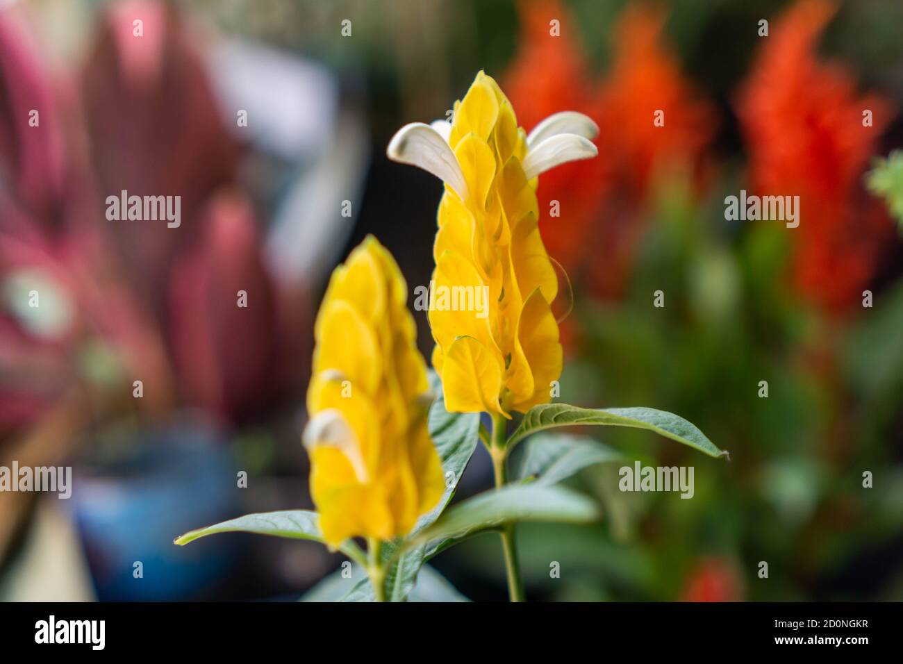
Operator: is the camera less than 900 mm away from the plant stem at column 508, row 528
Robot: yep
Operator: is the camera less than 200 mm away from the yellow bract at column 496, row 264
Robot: nope
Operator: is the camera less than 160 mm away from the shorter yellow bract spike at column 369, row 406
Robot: nope
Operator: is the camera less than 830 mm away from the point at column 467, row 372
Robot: yep
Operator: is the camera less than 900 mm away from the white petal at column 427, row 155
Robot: yep
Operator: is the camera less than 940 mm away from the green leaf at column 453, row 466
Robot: yep
